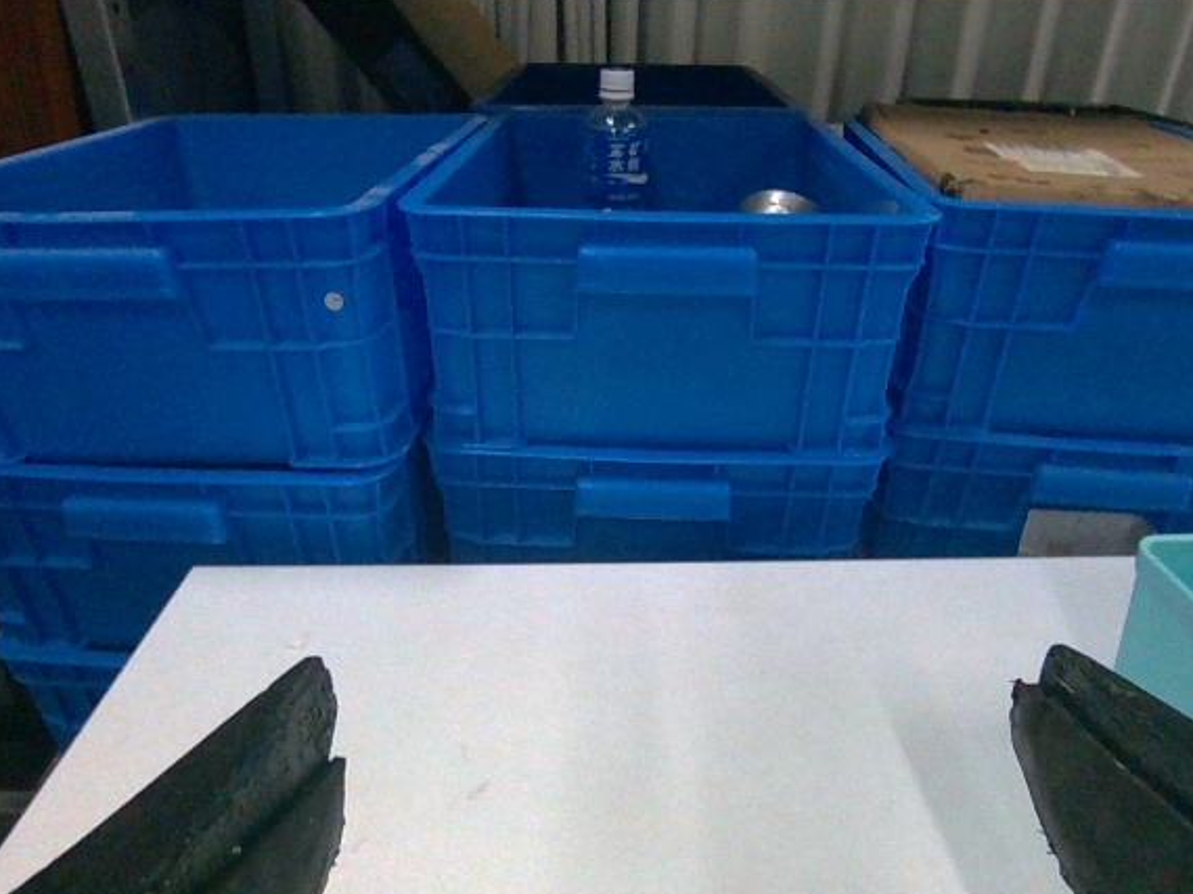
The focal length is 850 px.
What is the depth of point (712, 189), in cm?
86.7
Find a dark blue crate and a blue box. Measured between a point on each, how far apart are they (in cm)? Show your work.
Dark blue crate: pixel (1076, 321), depth ≈ 54.3 cm
Blue box: pixel (689, 321), depth ≈ 51.4 cm
Offset in the image plane ≈ 25.2 cm
Depth offset = 54.3 − 51.4 = 2.9 cm
Total distance = √(offset in the image plane² + depth offset²) = √(25.2² + 2.9²) = 25.4 cm
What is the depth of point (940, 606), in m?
0.509
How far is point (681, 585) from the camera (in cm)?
52.3
